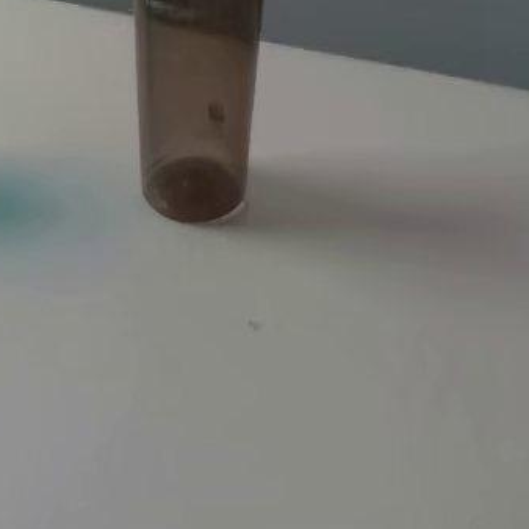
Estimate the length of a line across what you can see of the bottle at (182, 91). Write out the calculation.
Real span ~ 5.6 cm
Opposite edges: (138, 91), (254, 91)
Span in pixels = 254 - 138 = 116 px
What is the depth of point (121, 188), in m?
0.542
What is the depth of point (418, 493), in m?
0.409
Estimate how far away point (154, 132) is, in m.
0.471
